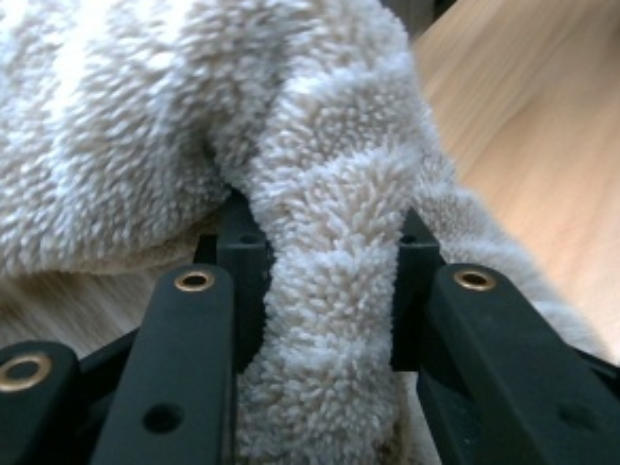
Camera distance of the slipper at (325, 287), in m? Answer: Roughly 0.077 m from the viewpoint.
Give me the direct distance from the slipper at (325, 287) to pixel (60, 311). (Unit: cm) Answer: I'd say 6.5 cm.
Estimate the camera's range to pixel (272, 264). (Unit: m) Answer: Its depth is about 0.081 m.
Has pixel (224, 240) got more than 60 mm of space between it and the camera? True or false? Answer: true
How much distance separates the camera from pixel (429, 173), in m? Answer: About 0.104 m.
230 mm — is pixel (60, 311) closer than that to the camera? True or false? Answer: true
